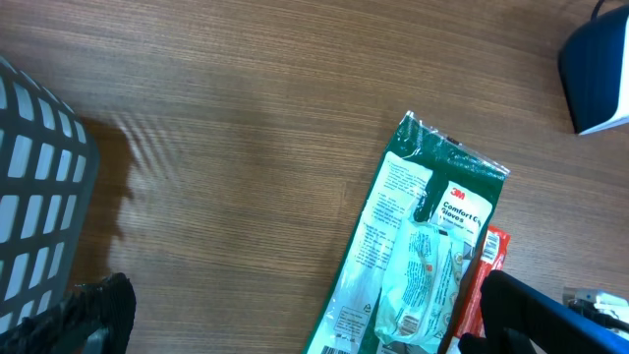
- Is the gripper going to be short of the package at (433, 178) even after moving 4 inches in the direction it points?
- yes
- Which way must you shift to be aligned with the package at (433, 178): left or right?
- right
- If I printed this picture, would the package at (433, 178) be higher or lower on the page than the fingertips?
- higher
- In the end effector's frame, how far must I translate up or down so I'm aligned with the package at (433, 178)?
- 2.8 inches down
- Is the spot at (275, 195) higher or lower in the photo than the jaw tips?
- higher
